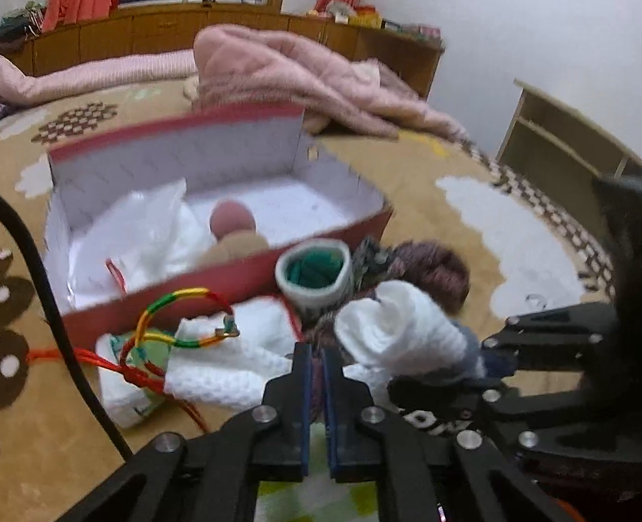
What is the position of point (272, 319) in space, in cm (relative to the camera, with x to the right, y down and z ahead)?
(-2.9, 3.5, 18.4)

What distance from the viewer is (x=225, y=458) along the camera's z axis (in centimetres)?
5.8

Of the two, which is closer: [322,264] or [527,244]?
[322,264]

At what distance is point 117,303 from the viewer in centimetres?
14.7

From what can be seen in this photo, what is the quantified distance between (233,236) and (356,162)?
0.28m

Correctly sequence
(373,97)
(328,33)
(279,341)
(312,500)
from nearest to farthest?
(312,500)
(279,341)
(373,97)
(328,33)

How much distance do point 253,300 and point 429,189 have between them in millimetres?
332

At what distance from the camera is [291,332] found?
0.610 ft

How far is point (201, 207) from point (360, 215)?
16.0 cm

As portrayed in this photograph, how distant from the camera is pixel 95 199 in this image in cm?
24.0

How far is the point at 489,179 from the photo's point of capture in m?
0.54

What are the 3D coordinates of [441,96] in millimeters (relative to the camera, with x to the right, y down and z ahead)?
(808, -1098, 1740)

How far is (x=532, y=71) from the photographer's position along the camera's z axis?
3.655 ft

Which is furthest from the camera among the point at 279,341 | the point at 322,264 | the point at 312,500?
the point at 322,264

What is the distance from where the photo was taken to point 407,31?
162.2 cm

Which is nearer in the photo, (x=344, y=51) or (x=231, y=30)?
(x=231, y=30)

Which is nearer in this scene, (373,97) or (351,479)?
(351,479)

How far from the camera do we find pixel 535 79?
1.11 metres

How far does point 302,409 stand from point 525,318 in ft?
0.45

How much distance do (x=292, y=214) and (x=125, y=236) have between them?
0.16 meters

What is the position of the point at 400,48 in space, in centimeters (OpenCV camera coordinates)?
(59.0, -154.6, 181.0)

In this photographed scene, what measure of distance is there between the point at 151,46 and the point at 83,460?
2323 millimetres

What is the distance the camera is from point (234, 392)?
0.349 ft
